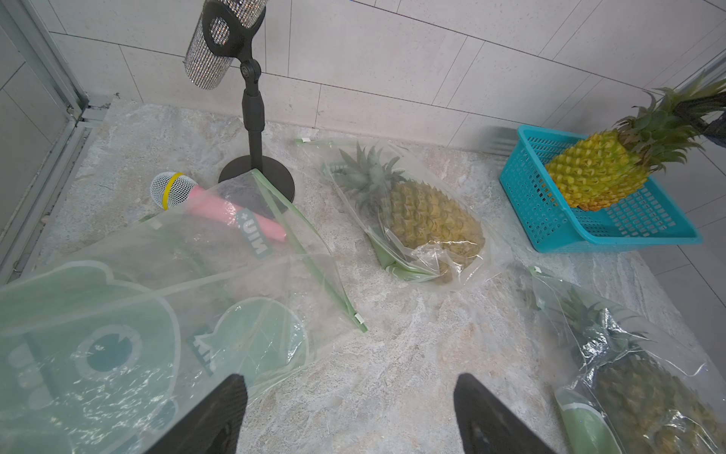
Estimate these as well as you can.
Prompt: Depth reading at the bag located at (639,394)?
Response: About 30.5 cm.

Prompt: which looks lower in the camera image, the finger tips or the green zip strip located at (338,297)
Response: The finger tips.

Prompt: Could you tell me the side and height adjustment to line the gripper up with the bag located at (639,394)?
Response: Right: 34.7 cm / down: 20.8 cm.

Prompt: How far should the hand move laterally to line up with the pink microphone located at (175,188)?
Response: Left: 21.8 cm.

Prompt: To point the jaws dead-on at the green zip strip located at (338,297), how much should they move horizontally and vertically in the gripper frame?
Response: Left: 1.9 cm / down: 13.8 cm.

